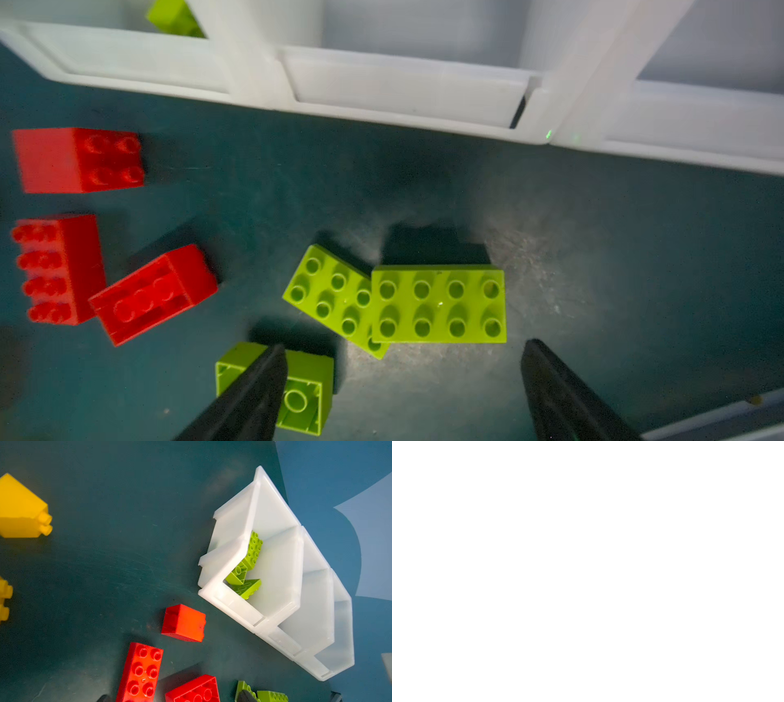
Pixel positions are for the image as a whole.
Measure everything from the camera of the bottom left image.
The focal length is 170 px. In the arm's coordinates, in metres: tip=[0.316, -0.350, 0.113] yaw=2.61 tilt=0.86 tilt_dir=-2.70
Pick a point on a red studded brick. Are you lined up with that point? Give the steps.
Red studded brick: pixel (138, 681)
Where the gripper would land if lowered vertically: (115, 671)
Gap right in the picture ≈ 0.017 m
Gap up in the picture ≈ -0.007 m
Picture right, in the arm's axes = (cos(yaw), sin(yaw)) = (cos(2.61), sin(2.61)) = (-0.862, 0.507)
Picture up, in the arm's axes = (-sin(yaw), cos(yaw)) = (-0.507, -0.862)
Move = gap right · picture right + gap up · picture up = 0.017 · (-0.862, 0.507) + (-0.007) · (-0.507, -0.862) = (-0.011, 0.015) m
New position = tip + move = (0.316, -0.350) + (-0.011, 0.015) = (0.305, -0.335) m
Length of the move = √((-0.011)² + 0.015²) = 0.019 m
Lined up (within 0.02 m)? 0.019 < 0.02, so yes
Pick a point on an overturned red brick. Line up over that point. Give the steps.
Overturned red brick: pixel (192, 701)
Where the gripper would land if lowered vertically: (115, 671)
Gap right in the picture ≈ 0.082 m
Gap up in the picture ≈ -0.034 m
Picture right, in the arm's axes = (cos(yaw), sin(yaw)) = (cos(2.61), sin(2.61)) = (-0.862, 0.507)
Picture up, in the arm's axes = (-sin(yaw), cos(yaw)) = (-0.507, -0.862)
Move = gap right · picture right + gap up · picture up = 0.082 · (-0.862, 0.507) + (-0.034) · (-0.507, -0.862) = (-0.053, 0.071) m
New position = tip + move = (0.316, -0.350) + (-0.053, 0.071) = (0.263, -0.279) m
Length of the move = √((-0.053)² + 0.071²) = 0.089 m
Lined up before the move (within 0.02 m)? 0.089 ≥ 0.02, so no
